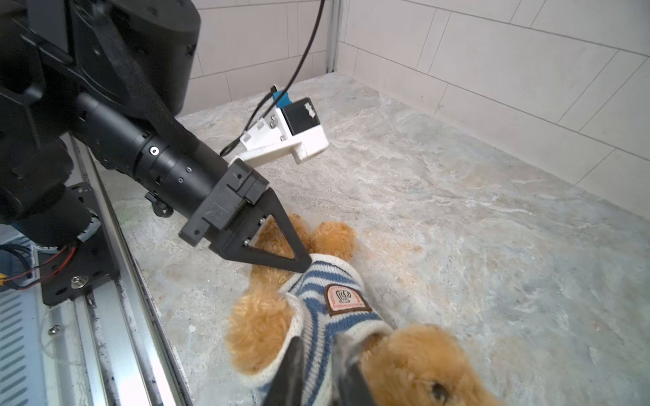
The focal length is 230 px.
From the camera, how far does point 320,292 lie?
7.17 inches

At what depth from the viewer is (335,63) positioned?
0.809 metres

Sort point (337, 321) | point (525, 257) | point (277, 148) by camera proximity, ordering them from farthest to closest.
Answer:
point (525, 257), point (277, 148), point (337, 321)

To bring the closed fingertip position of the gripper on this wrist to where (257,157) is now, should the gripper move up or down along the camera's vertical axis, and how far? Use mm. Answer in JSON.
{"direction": "up", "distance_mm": 98}

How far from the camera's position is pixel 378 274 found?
31.5cm

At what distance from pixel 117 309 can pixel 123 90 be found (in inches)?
9.68

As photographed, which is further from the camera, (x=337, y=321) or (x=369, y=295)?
(x=369, y=295)

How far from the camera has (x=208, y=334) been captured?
0.258 metres

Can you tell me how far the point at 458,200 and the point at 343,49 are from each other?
24.82 inches

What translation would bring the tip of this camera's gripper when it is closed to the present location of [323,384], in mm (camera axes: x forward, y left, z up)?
(36, -7, -38)

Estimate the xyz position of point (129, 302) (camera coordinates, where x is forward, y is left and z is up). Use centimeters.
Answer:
(27.5, 22.1, -9.5)

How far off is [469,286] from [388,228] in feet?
0.423

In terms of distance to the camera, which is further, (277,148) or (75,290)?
(75,290)

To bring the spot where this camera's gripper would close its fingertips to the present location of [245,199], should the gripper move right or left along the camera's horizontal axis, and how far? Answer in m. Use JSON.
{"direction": "left", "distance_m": 0.049}

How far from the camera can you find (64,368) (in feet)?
0.750

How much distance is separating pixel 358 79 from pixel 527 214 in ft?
1.996

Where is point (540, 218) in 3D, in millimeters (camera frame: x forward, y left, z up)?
(400, -399, 1)

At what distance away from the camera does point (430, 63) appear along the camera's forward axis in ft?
1.937

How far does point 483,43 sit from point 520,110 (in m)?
0.158

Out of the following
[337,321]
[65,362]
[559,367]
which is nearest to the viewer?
[337,321]

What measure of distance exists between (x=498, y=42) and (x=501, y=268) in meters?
0.456

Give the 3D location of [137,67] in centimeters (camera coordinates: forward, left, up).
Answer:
(12.3, 9.5, 7.6)

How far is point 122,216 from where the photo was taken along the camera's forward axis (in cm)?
35.5

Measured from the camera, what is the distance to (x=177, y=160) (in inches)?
6.65

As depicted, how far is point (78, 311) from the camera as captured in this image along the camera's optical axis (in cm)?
26.4

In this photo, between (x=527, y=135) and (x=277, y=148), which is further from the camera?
(x=527, y=135)

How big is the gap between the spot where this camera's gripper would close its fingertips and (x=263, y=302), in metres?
0.054
